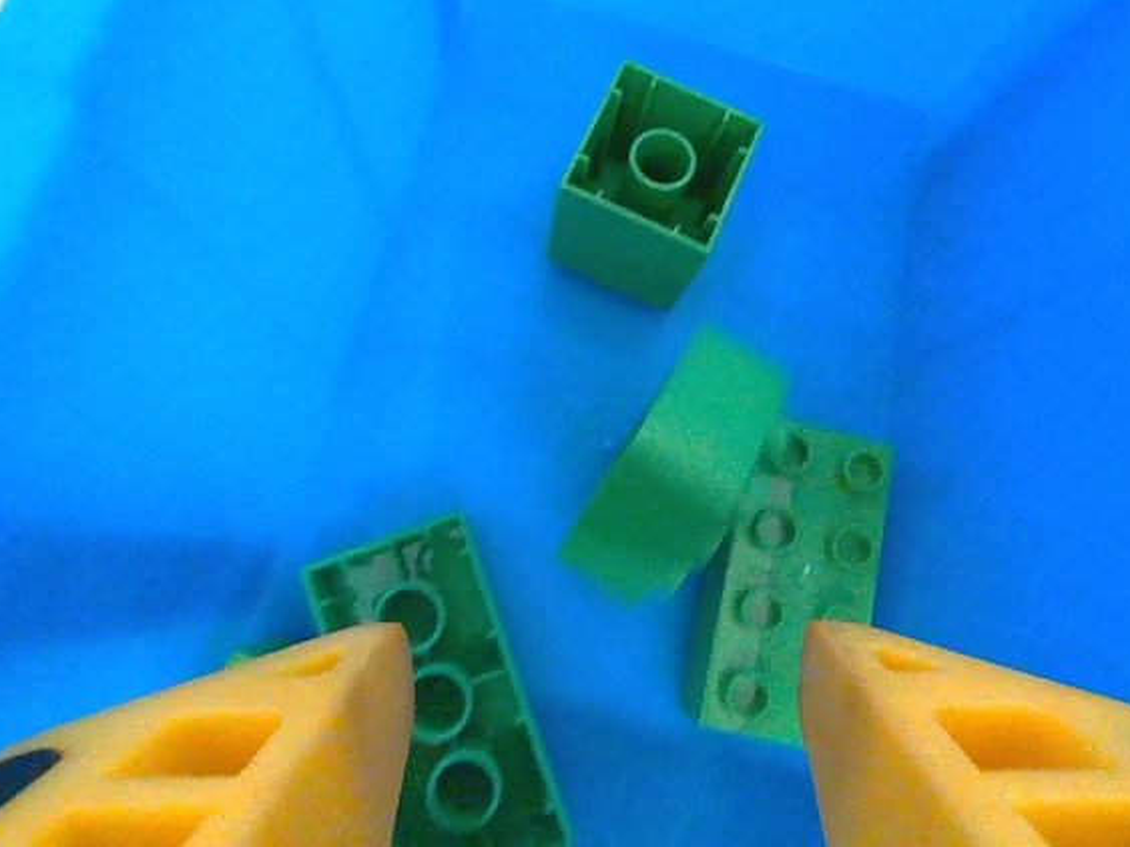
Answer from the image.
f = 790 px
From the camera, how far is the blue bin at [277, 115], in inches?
4.6
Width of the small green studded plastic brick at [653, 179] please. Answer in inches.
1.2
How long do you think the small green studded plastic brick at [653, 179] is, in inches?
1.8
